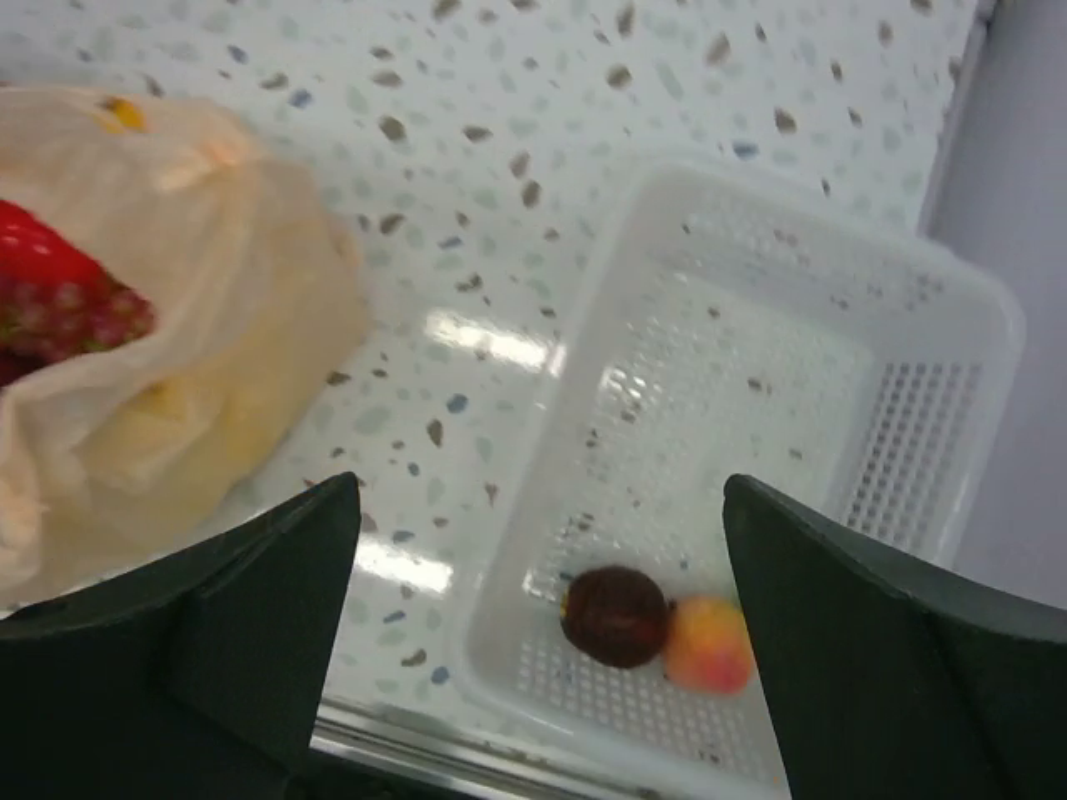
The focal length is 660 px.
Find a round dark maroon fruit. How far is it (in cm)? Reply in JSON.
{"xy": [612, 615], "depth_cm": 41.3}
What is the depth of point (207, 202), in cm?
25.9
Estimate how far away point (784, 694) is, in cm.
11.1
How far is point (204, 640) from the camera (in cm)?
8.1
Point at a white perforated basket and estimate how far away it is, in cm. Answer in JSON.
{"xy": [934, 267], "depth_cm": 39.5}
